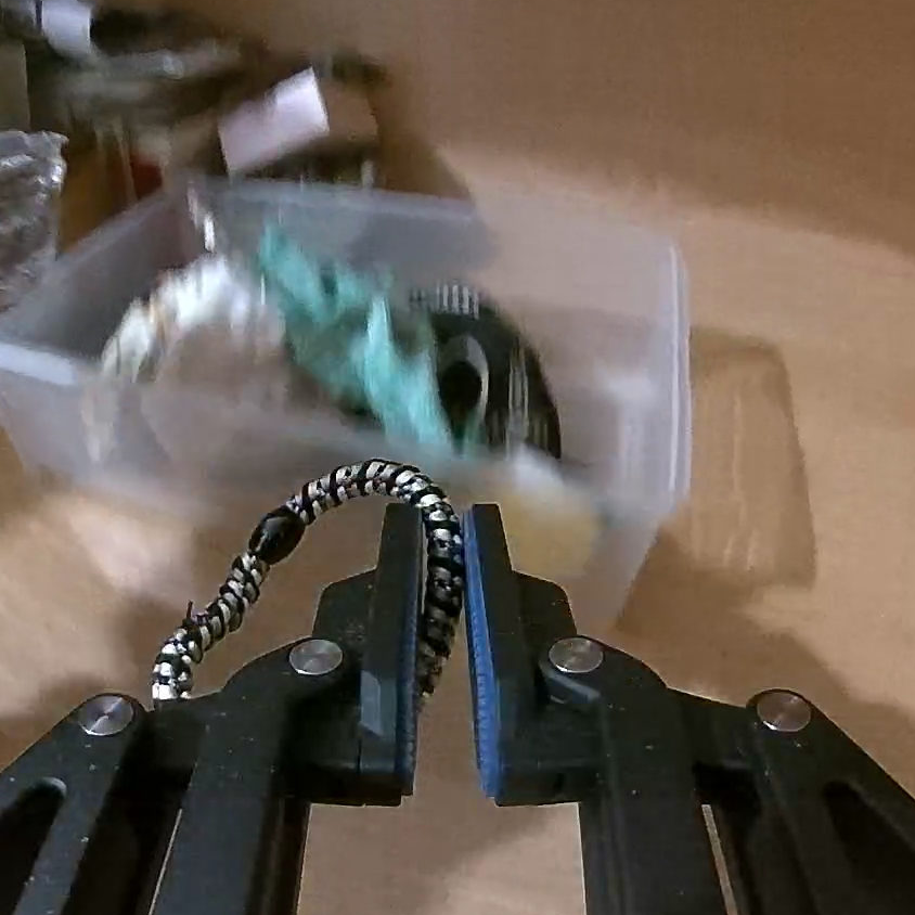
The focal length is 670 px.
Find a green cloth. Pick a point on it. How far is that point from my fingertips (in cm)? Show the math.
Where the fingertips would meet: at (439, 545), depth ≈ 12.9 cm
Green cloth: at (363, 347), depth ≈ 20.8 cm
Ahead = object depth − fingertip depth = 20.8 − 12.9 = 7.9 cm
Right of the fingertips ≈ -2.3 cm
Down from the fingertips ≈ -4.1 cm
Total distance = √(ahead² + right² + down²) = √(7.9² + (-2.3)² + (-4.1)²) = 9.2 cm
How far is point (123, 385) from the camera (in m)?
0.192
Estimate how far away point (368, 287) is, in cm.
21.3
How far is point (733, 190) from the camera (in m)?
0.350
